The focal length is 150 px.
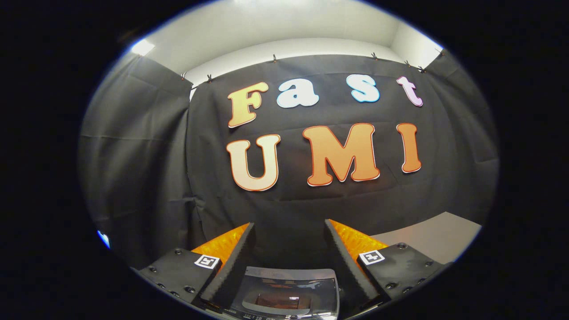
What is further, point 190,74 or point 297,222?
point 190,74

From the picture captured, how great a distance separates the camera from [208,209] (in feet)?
2.451

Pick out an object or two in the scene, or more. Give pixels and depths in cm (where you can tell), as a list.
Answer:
- draped black cloth booth wall (293, 209): 67.8 cm
- pale tabletop (439, 238)

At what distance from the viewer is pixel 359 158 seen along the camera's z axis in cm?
63.9

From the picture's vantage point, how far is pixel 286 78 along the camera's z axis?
84.1cm

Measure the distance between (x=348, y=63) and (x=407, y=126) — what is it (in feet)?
2.349

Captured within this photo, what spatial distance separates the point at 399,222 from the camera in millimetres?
566

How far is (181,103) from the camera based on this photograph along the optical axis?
2.521 feet

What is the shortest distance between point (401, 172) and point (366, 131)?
31.4cm

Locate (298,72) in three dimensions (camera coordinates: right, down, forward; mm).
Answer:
(66, -763, 837)

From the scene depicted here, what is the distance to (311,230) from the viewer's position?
2.155ft

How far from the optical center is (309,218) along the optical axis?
0.660 meters

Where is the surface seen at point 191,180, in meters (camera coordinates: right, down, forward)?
(-0.581, 0.099, 0.733)

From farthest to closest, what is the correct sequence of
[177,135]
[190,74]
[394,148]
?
1. [190,74]
2. [177,135]
3. [394,148]

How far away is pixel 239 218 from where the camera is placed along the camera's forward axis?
0.756m

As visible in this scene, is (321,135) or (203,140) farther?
(203,140)

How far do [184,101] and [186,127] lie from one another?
285 mm

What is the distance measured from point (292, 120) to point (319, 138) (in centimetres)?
19.0
